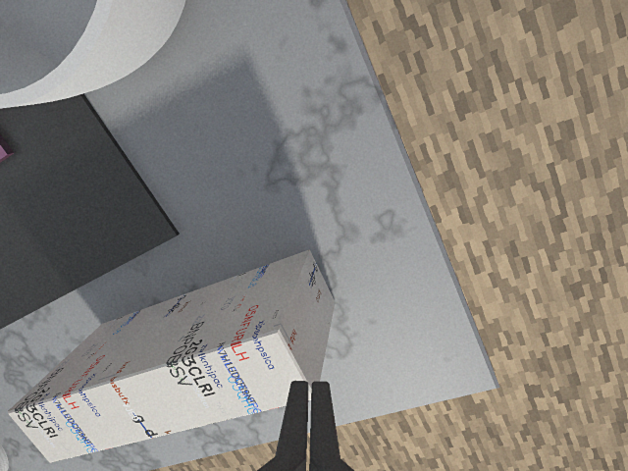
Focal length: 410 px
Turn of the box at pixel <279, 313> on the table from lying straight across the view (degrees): 24°
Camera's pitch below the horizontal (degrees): 66°
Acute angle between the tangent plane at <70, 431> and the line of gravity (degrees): 90°
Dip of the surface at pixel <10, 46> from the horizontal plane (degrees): 75°
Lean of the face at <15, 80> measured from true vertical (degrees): 7°
